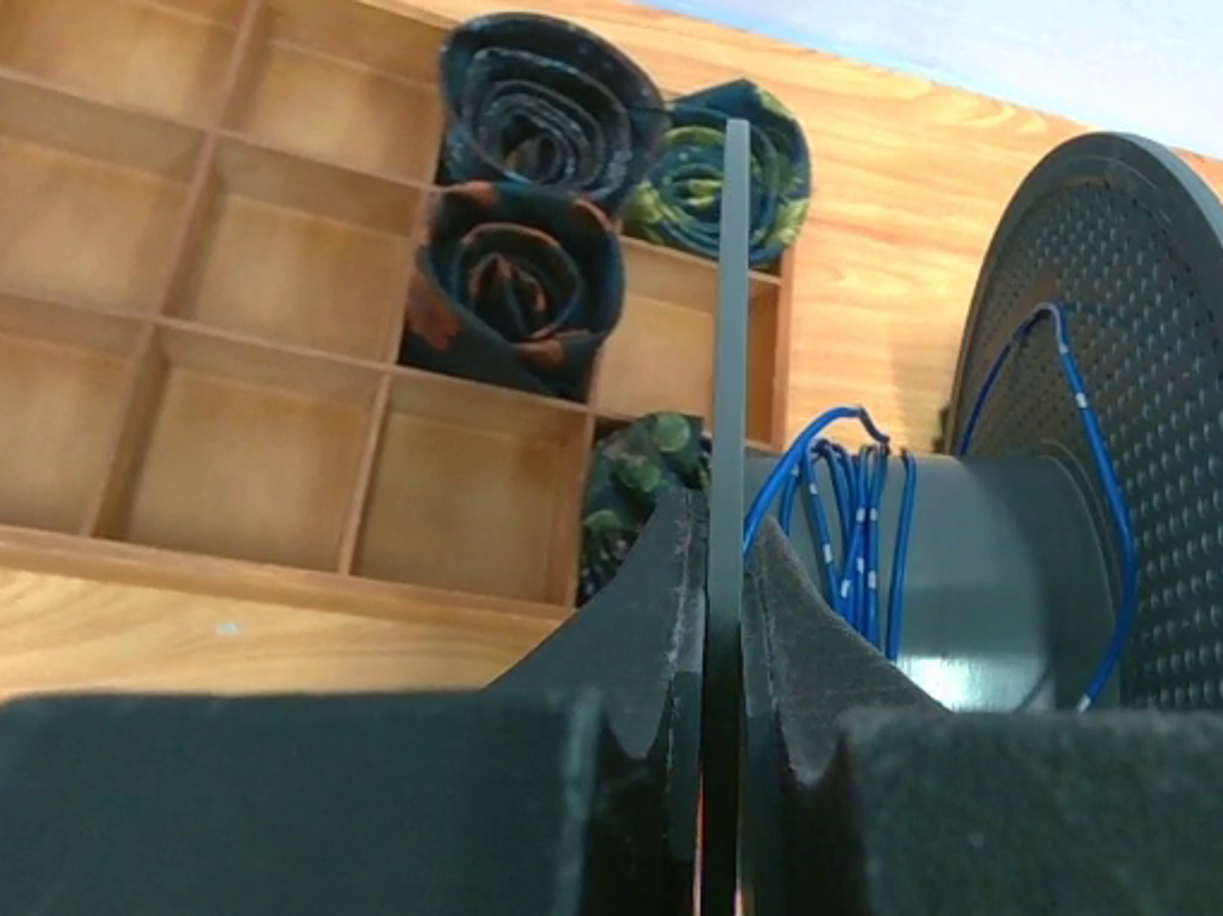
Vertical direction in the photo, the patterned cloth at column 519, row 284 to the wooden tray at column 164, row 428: down.
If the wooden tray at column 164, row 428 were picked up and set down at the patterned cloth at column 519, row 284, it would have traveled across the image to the right.
